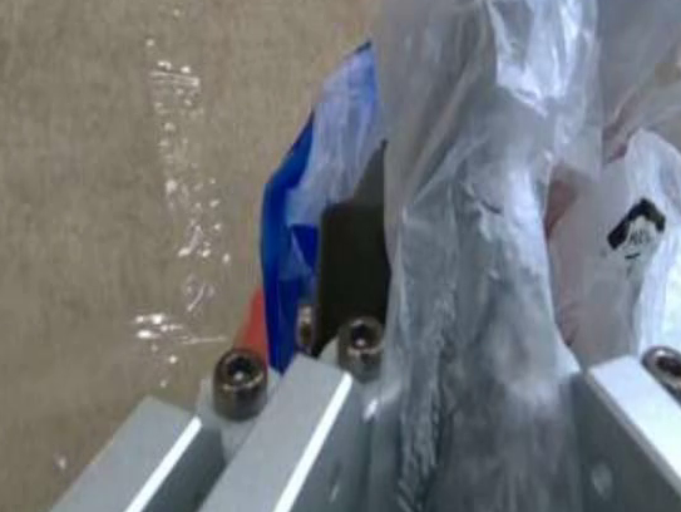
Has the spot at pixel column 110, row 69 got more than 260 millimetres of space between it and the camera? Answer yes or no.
Yes.
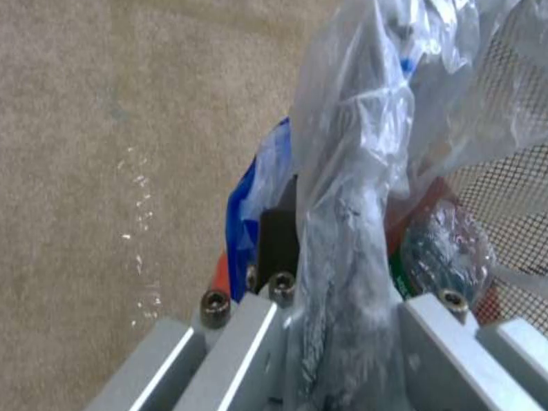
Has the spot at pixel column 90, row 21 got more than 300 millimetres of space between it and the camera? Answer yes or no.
Yes.
